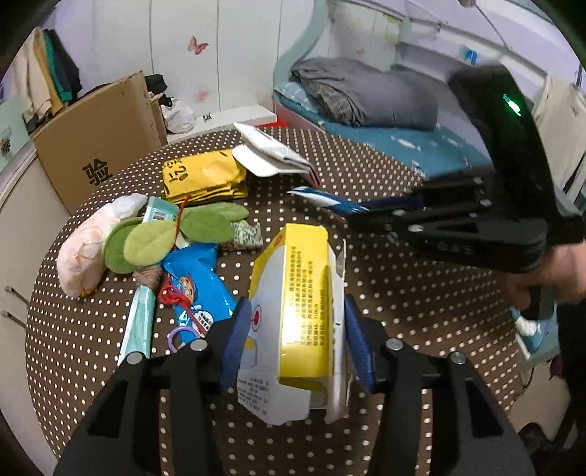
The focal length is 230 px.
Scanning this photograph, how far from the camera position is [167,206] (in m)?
0.175

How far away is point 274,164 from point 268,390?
0.568 ft

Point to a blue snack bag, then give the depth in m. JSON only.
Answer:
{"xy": [198, 286], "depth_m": 0.143}

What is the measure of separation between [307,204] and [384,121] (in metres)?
1.129

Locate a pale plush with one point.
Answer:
(88, 242)

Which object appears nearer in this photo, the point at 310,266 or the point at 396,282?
the point at 310,266

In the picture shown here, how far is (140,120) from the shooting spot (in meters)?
0.523

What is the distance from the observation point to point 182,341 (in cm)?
12.9

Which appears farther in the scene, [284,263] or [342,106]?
[342,106]

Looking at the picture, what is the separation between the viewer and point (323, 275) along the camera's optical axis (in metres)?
0.114

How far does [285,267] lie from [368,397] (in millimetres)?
100

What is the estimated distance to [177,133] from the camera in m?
1.003

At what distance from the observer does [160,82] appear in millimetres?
797

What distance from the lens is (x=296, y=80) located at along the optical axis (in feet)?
3.886

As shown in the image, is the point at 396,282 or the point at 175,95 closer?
the point at 396,282

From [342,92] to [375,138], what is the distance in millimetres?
287

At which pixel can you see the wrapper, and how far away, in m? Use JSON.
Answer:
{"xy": [326, 200], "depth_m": 0.187}

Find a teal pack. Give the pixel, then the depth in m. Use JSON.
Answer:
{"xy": [139, 326], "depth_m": 0.124}

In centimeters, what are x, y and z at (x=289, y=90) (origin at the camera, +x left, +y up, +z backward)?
(3.3, 97.6, -119.3)

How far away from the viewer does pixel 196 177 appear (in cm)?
19.3

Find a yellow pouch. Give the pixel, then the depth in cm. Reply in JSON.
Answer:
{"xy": [203, 176], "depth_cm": 19.5}

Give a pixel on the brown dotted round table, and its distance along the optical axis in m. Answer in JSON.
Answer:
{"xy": [403, 293], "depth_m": 0.163}

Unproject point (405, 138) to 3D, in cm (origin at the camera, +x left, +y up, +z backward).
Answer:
(-59.7, 57.0, -101.5)
